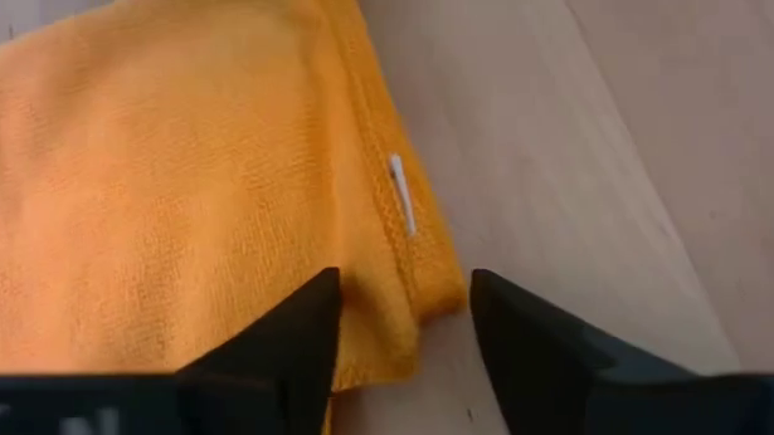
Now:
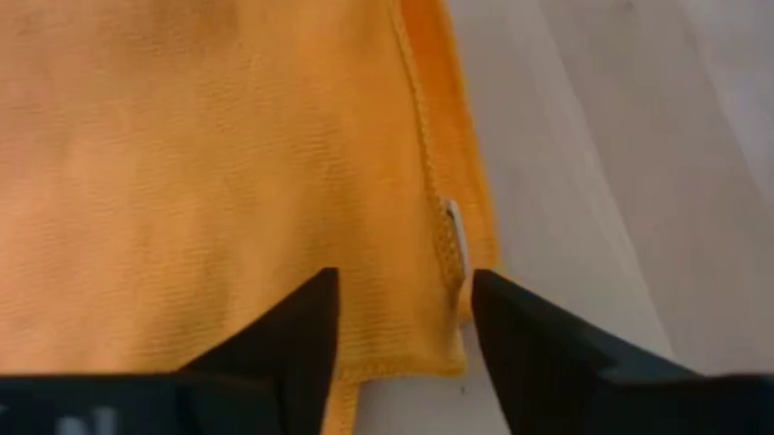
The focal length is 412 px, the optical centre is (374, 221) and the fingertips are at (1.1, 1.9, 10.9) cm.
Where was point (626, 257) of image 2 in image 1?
[667, 248]
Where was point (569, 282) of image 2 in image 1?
[593, 280]
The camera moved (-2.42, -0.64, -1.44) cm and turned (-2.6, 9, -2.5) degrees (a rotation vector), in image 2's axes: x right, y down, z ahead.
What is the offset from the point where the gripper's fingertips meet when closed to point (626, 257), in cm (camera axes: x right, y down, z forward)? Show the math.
In image 1: (667, 248)
Lens distortion: small
Without the rotation = (667, 248) rotated by (2.6, -9, 2.5) degrees = (577, 238)
Parallax in x = 577 − 626 = -49 px
Pixels from centre = 577 − 374 = 203 px
Depth = (focal length × move right − pixels from centre × move ahead) ÷ parallax = (412 × (-2.42) − 203 × (-1.44)) ÷ (-49) = (-997.04 − (-292.32)) ÷ (-49) = -704.72 ÷ (-49) = 14.4 cm
Right of the camera = (x − centre x) × depth ÷ focal length = (626 − 374) × 14.4 ÷ 412 = 8.8 cm
Down from the camera = (y − centre y) × depth ÷ focal length = (257 − 221) × 14.4 ÷ 412 = 1.3 cm
Offset = (right, down, depth) − fingertips = (8.8, 1.3, 14.4) − (1.1, 1.9, 10.9) = (7.7, -0.6, 3.5) cm
Would closing now pinch that exact spot? no
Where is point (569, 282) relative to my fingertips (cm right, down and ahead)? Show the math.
In image 1: (593, 280)
Lens distortion: small
Without the rotation = (593, 280) rotated by (2.6, -9, 2.5) degrees = (513, 265)
Parallax in x = 513 − 569 = -56 px
Pixels from centre = 513 − 374 = 139 px
Depth = (focal length × move right − pixels from centre × move ahead) ÷ parallax = (412 × (-2.42) − 139 × (-1.44)) ÷ (-56) = (-997.04 − (-200.16)) ÷ (-56) = -796.88 ÷ (-56) = 14.2 cm
Right of the camera = (x − centre x) × depth ÷ focal length = (569 − 374) × 14.2 ÷ 412 = 6.7 cm
Down from the camera = (y − centre y) × depth ÷ focal length = (282 − 221) × 14.2 ÷ 412 = 2.1 cm
Offset = (right, down, depth) − fingertips = (6.7, 2.1, 14.2) − (1.1, 1.9, 10.9) = (5.6, 0.2, 3.3) cm
Would closing now pinch that exact spot? no
